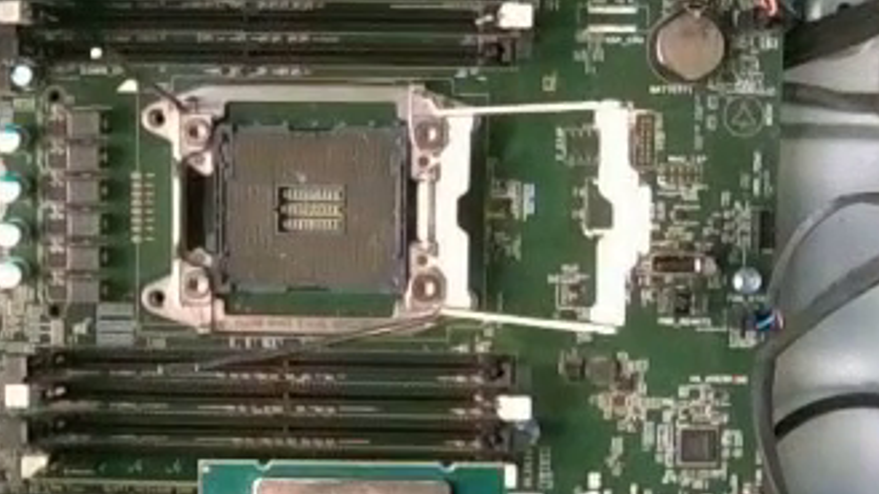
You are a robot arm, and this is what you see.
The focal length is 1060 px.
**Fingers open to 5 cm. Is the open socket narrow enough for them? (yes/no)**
No.

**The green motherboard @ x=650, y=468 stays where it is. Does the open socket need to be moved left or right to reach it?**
Right.

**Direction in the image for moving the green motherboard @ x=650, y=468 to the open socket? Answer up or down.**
Up.

